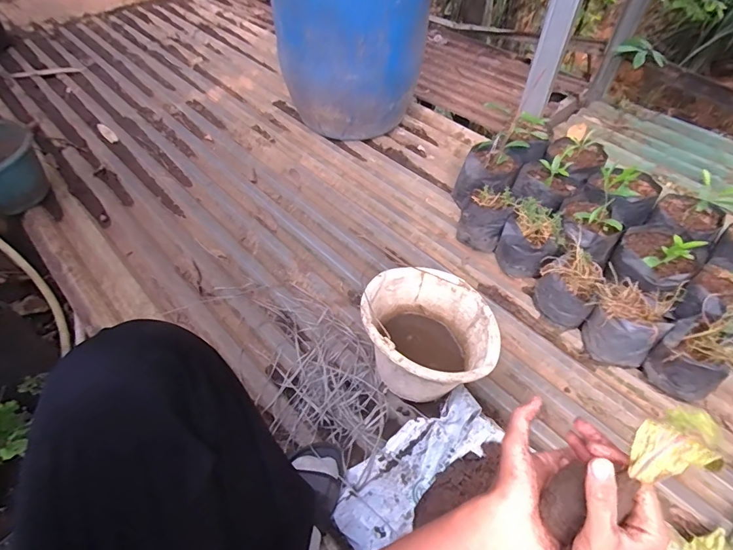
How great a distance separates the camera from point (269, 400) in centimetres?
80.4

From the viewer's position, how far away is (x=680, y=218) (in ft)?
3.10

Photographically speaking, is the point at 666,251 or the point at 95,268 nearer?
the point at 666,251

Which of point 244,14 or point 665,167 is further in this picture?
point 244,14

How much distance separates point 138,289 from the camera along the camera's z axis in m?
0.99

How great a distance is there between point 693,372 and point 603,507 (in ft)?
1.98

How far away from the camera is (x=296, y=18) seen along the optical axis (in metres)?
1.13

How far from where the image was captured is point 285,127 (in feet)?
4.69

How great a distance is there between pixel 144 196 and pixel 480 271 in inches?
36.63

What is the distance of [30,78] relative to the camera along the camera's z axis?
146.6 centimetres

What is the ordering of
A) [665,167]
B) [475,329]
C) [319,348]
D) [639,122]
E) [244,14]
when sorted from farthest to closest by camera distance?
[244,14]
[639,122]
[665,167]
[319,348]
[475,329]

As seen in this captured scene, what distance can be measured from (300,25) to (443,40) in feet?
3.26

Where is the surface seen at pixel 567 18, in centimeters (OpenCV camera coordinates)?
(50.8, -64.8, 107.2)

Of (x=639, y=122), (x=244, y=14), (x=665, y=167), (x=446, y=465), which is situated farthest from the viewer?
(x=244, y=14)

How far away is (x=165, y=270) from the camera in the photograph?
100.8 centimetres

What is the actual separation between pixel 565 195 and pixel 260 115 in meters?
1.02

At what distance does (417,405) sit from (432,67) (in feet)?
4.84

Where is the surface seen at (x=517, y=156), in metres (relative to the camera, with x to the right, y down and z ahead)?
(0.396, -0.310, 1.116)

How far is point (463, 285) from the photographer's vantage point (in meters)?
0.79

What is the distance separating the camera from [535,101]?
1201mm

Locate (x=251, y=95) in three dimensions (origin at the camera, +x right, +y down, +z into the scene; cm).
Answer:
(-42.1, -65.6, 155.8)

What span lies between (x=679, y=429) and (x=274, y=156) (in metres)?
1.22

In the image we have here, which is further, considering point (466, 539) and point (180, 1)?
point (180, 1)
